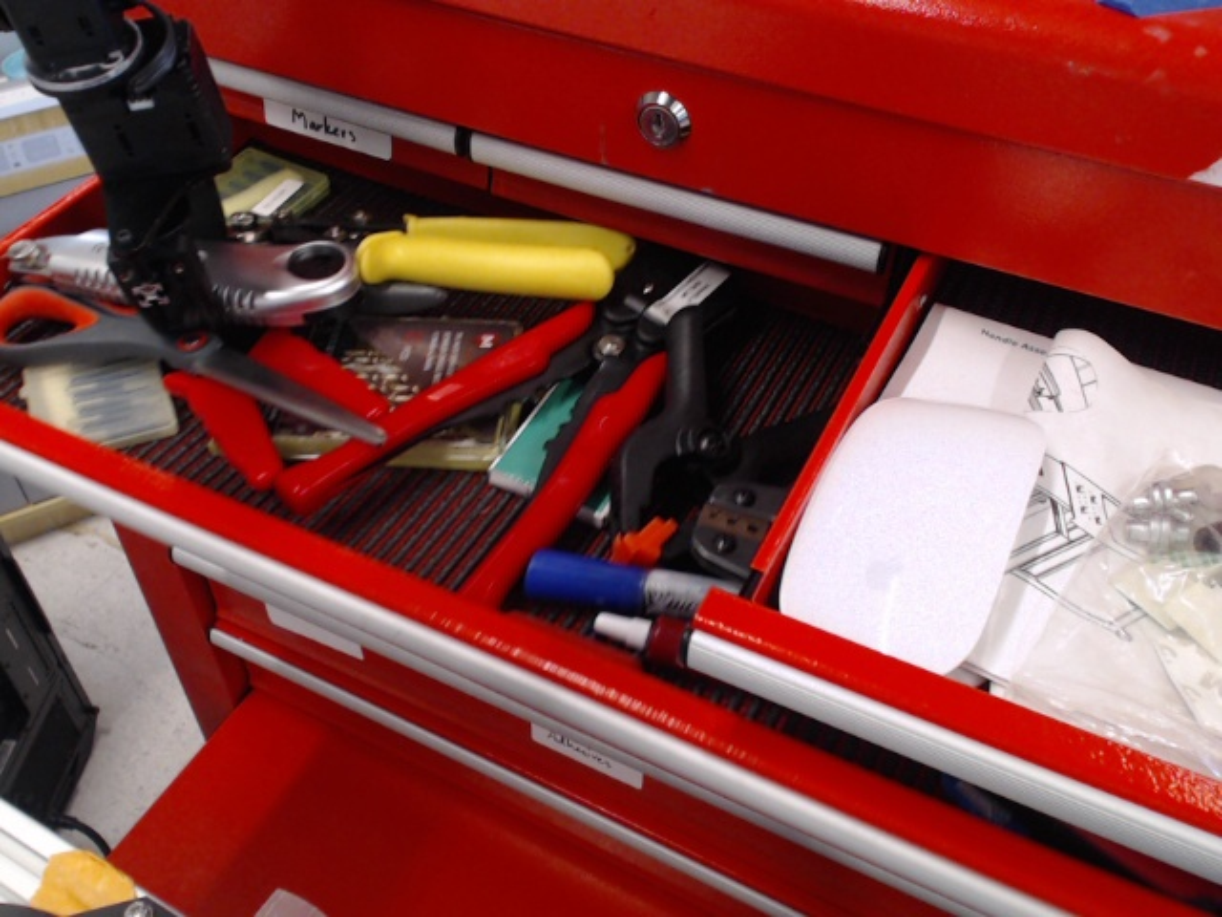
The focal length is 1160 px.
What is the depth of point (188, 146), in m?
0.412
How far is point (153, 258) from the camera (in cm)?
41.7
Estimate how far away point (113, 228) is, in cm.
40.5
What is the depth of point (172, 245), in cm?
41.9
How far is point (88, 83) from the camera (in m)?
0.381
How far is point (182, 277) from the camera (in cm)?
42.6
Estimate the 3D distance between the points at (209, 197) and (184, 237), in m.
0.060
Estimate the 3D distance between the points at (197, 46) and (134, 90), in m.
0.029
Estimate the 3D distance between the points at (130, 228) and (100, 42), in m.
0.061
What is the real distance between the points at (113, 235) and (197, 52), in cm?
7.0
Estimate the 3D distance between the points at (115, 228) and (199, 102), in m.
0.053
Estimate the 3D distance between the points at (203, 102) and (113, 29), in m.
0.035
